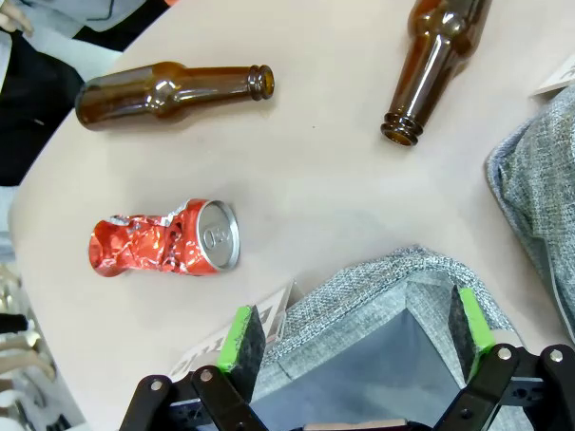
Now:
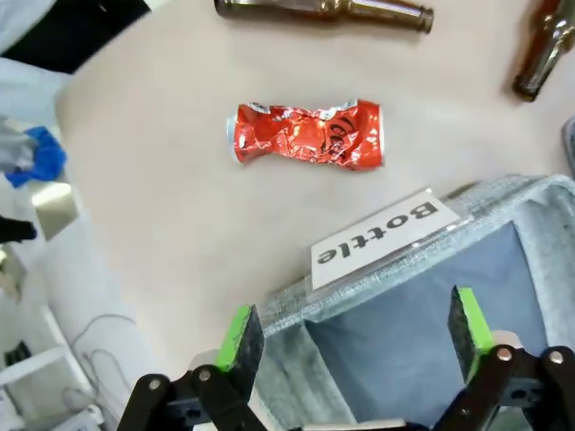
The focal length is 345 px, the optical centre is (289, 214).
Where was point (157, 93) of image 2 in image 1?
[64, 208]
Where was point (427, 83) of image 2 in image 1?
[283, 155]
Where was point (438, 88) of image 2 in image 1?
[297, 159]
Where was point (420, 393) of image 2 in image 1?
out of view
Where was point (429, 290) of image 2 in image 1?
[310, 397]
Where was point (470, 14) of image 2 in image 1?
[336, 50]
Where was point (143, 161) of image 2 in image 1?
[61, 272]
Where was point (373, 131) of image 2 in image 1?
[193, 237]
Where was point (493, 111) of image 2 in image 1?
[372, 169]
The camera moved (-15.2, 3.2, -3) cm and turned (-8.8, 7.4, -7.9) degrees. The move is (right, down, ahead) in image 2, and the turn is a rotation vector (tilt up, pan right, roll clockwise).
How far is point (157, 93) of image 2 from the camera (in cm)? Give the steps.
In image 1: (64, 208)
Lens distortion: too large to triangulate
Depth ≈ 32.0 cm
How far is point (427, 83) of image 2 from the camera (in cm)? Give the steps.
In image 1: (283, 155)
Lens distortion: too large to triangulate
Depth ≈ 27.8 cm
